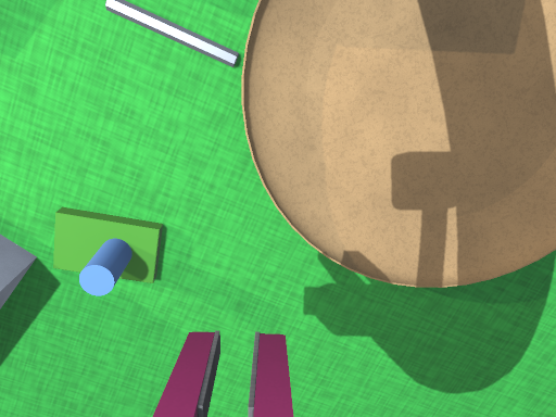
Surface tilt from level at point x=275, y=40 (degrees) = 22
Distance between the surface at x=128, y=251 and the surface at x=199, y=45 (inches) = 5.5
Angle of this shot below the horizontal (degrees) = 71
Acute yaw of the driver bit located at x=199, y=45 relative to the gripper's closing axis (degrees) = 22
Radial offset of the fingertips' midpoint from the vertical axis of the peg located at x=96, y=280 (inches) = 4.2
